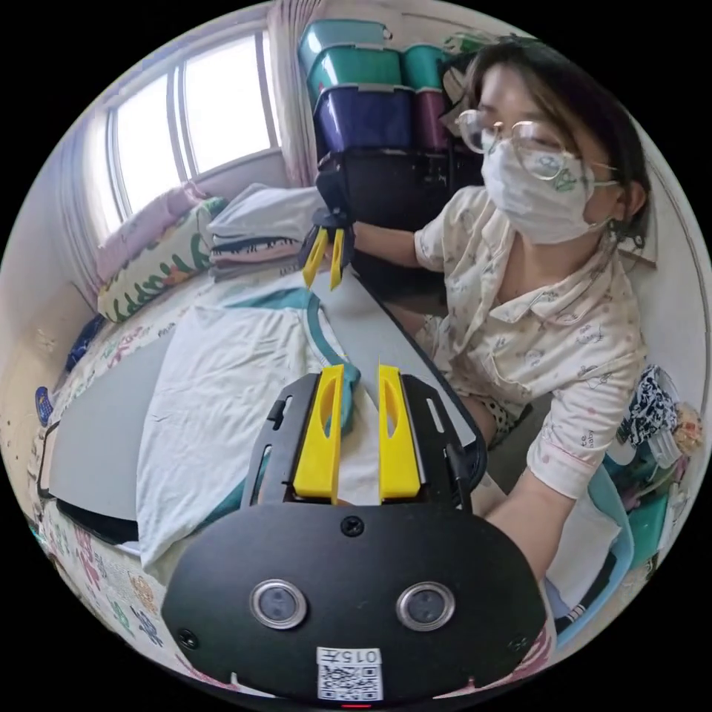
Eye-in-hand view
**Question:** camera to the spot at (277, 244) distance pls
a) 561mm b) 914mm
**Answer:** b

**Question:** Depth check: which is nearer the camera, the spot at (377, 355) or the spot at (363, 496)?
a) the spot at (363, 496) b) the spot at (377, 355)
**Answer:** a

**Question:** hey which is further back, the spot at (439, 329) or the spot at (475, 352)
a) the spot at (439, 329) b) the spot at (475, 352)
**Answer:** a

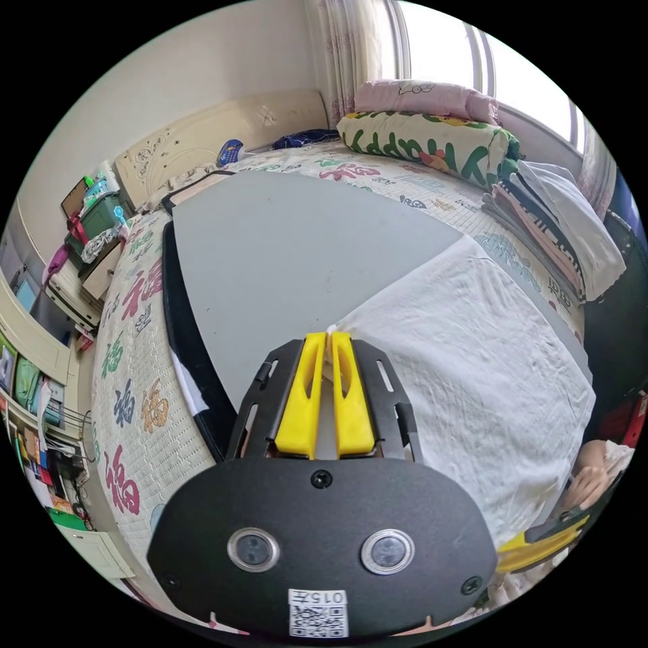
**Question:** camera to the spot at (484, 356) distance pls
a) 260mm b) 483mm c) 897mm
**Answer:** a

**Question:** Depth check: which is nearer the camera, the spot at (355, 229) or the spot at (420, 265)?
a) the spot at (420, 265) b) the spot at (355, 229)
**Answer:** a

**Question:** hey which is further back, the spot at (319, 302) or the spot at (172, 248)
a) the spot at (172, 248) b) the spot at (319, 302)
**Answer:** a

